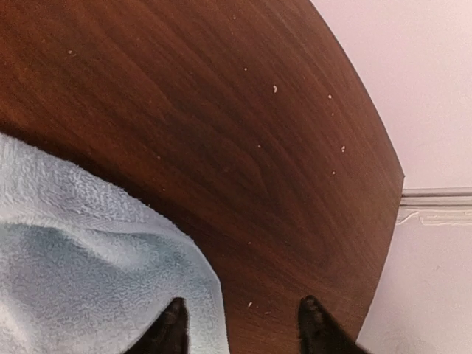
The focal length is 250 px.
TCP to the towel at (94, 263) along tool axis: 1.7 centimeters
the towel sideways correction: left: 7.6 centimeters
